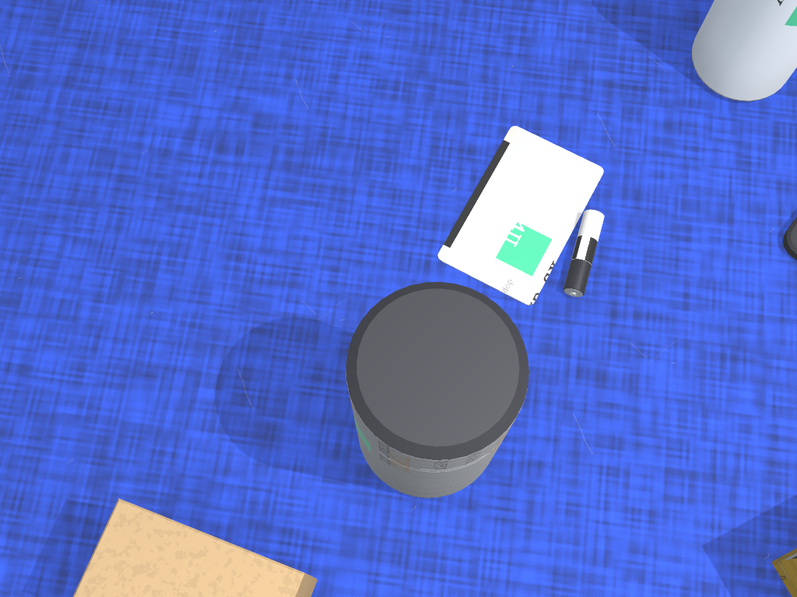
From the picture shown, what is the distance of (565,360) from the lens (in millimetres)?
473

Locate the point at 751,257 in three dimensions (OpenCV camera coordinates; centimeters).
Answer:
(17.8, -2.1, 49.0)

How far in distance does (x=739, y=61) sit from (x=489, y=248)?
155 millimetres

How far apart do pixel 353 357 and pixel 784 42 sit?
0.882ft

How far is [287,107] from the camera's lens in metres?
0.516

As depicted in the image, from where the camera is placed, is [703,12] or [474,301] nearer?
[474,301]

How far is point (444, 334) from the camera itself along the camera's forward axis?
350mm

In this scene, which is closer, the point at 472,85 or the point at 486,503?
the point at 486,503

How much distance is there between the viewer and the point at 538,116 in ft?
1.687

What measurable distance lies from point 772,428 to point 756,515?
4.3 cm

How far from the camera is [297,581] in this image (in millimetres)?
376

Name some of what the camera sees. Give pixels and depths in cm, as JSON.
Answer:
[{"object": "can", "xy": [434, 385], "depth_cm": 34.4}, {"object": "battery", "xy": [584, 253], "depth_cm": 47.9}]

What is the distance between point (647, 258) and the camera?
19.27 inches

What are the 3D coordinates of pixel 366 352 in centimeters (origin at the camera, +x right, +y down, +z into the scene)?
(-1.2, 1.9, 34.8)

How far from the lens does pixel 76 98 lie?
0.517m

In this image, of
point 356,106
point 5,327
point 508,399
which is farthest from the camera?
point 356,106

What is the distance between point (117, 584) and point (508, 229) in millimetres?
249

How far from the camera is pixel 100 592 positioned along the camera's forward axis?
374 mm
